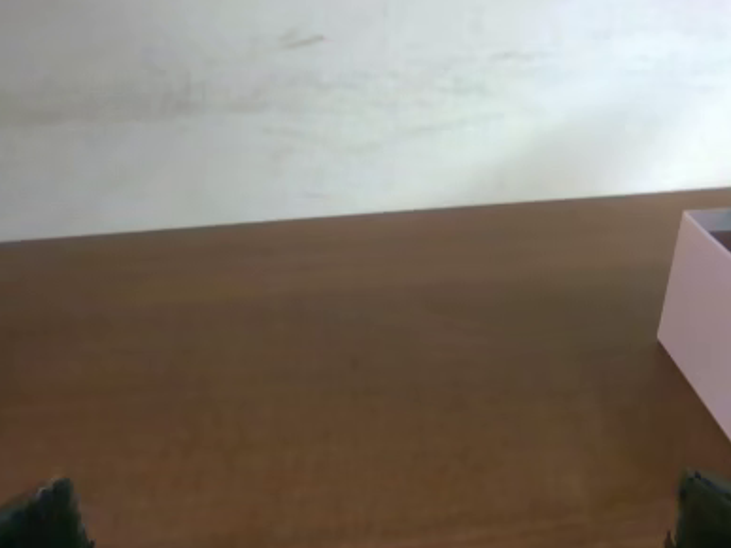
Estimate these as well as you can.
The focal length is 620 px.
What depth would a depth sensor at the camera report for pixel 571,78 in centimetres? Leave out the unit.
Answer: 57.1
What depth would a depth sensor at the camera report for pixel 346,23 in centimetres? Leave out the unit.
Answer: 54.8
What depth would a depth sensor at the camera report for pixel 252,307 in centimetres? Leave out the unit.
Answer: 48.3
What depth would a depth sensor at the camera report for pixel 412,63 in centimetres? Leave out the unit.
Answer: 56.5
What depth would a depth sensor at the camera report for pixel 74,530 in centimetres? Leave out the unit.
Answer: 9.3
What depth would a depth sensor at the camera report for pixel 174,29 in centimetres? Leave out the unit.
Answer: 54.7
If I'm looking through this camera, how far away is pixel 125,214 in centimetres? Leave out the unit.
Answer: 63.0
